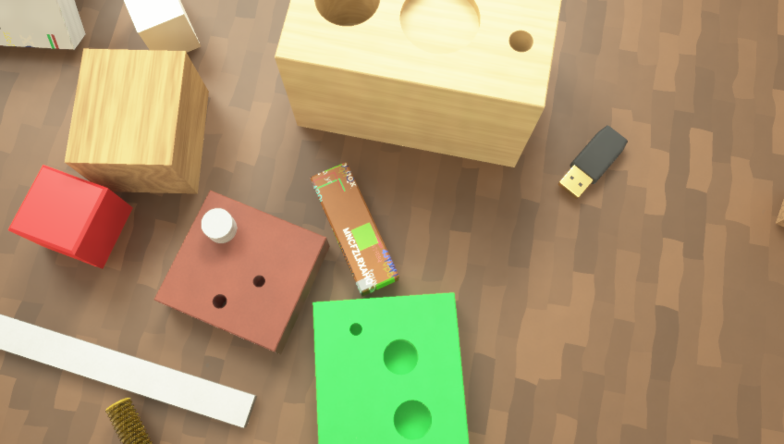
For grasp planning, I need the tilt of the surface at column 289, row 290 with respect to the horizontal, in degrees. 0°
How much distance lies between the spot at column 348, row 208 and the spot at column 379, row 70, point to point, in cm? 7 cm
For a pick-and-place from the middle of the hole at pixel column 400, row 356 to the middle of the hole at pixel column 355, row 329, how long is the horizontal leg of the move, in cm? 2 cm
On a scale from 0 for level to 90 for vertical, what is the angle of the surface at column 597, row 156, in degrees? 0°
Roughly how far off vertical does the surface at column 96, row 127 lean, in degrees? 90°
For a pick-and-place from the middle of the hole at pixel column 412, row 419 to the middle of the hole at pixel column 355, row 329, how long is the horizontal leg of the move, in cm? 5 cm
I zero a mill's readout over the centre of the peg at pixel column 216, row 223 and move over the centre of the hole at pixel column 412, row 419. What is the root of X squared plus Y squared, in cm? 12 cm
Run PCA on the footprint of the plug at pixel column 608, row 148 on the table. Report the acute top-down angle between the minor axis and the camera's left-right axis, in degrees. 42°
